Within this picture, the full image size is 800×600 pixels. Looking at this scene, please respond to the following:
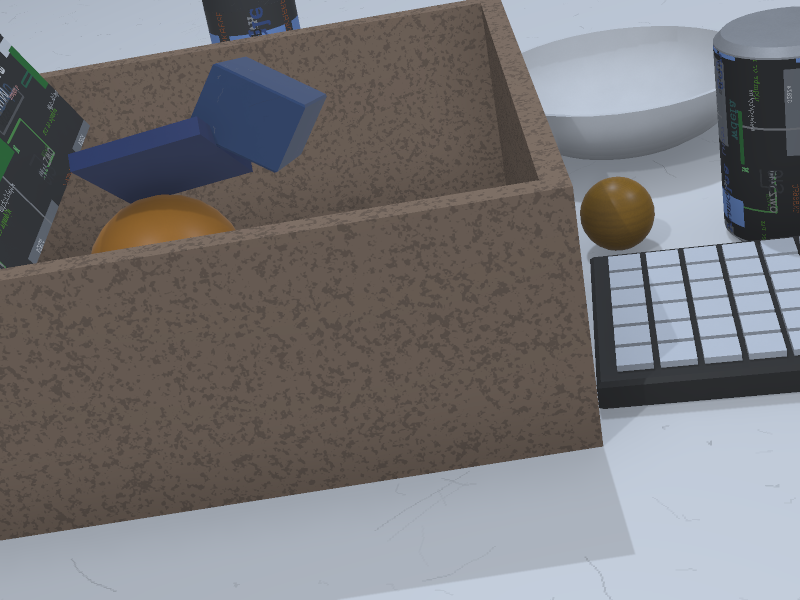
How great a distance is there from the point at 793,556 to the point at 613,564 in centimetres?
6.5

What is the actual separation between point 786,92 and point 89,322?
352 millimetres

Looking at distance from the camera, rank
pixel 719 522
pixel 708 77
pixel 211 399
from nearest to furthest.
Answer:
pixel 719 522
pixel 211 399
pixel 708 77

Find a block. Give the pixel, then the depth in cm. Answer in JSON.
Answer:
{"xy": [258, 112], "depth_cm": 65.4}

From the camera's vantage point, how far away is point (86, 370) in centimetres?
56.2

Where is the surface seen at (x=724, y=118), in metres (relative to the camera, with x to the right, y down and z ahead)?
(0.166, -0.093, 0.707)

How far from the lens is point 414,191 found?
841 millimetres

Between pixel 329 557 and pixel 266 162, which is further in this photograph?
pixel 266 162

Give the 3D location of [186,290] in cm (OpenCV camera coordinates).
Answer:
(-8.4, -0.4, 54.7)

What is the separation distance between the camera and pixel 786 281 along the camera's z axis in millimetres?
653

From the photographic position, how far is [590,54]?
3.132 feet

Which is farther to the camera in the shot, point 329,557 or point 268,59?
point 268,59

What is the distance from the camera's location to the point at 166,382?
56.5 centimetres

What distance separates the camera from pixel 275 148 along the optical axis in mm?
657

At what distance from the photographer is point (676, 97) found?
3.027 ft

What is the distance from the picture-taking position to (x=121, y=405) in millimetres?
569

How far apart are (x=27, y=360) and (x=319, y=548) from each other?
0.460ft

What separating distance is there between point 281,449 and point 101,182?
182 mm

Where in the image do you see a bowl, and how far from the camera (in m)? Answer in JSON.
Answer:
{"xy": [623, 85], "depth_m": 0.946}
